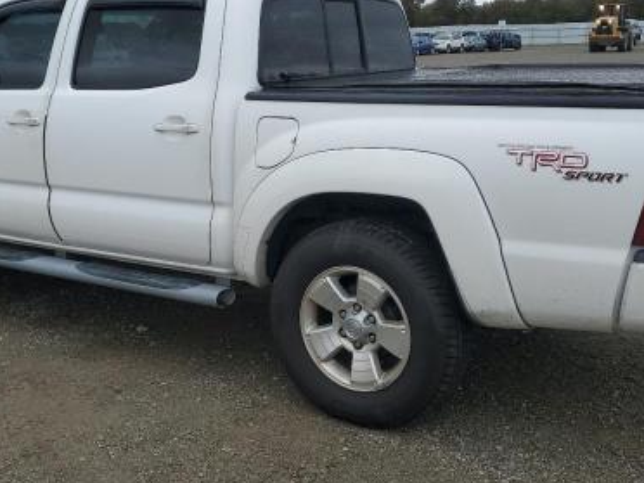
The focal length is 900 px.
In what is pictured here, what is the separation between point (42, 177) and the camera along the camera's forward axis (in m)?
4.61

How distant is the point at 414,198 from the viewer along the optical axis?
11.4ft

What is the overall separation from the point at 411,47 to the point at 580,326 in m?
2.61

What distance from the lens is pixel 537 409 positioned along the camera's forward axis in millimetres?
4078

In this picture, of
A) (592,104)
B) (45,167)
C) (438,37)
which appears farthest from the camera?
(438,37)

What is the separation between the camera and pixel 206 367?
4565mm

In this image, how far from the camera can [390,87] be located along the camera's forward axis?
12.2 feet

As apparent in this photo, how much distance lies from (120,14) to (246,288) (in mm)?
2018

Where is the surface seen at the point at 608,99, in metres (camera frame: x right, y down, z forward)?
(0.99, -0.49, 3.10)

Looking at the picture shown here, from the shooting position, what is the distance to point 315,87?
3.96 meters

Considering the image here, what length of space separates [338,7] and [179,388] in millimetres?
2112

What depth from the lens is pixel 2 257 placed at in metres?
4.90

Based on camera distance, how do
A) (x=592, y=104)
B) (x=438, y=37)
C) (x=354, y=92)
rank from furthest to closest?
(x=438, y=37) > (x=354, y=92) > (x=592, y=104)

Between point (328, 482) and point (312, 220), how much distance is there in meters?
1.18

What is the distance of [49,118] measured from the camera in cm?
451

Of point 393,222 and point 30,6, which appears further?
point 30,6

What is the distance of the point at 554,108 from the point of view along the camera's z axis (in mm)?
3183

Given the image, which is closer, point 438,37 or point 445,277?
point 445,277

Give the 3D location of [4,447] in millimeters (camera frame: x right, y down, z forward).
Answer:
(-1301, 841, 3737)

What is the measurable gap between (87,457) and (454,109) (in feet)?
6.56

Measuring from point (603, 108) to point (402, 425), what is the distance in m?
1.53

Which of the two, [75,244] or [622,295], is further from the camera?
[75,244]

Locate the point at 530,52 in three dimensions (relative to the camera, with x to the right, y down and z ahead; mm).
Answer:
(13184, -11933, 56564)
